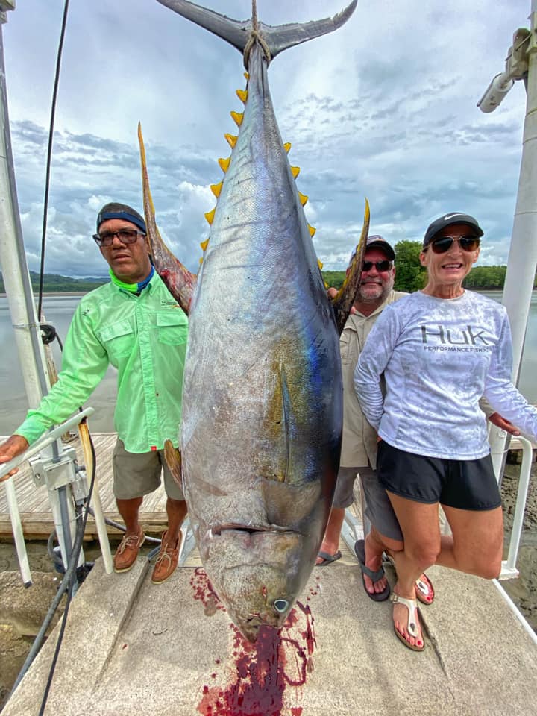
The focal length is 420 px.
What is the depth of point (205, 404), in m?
1.002
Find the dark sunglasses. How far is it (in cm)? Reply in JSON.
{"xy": [450, 242], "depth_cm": 127.3}
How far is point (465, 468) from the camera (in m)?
1.282
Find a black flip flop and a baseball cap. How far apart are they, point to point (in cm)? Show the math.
Black flip flop: pixel (371, 573), depth ≈ 163.2 cm
Baseball cap: pixel (449, 222), depth ≈ 126.7 cm
Offset in the image plane ≈ 124.2 cm
Depth offset = 163.2 - 126.7 = 36.5 cm
Distance = √(offset in the image plane² + depth offset²) = √(124.2² + 36.5²) = 129.5 cm
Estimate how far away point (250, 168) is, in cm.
111.0
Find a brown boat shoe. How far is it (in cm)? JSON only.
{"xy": [165, 560], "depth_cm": 170.8}
